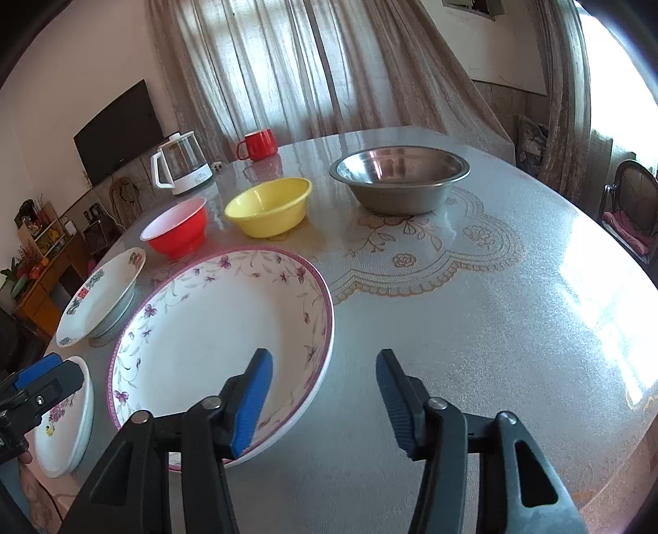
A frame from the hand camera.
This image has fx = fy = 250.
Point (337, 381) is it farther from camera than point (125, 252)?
no

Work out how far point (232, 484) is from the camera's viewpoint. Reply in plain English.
About 11.9 cm from the camera.

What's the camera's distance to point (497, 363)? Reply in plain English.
Its depth is about 14.4 cm.

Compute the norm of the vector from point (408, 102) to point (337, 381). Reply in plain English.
My estimate is 182.4 cm.

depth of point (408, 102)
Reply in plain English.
130.2 cm from the camera.

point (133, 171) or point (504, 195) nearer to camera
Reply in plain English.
Point (504, 195), by the look of it.

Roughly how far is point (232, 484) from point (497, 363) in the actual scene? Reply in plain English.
Looks like 19.9 cm.

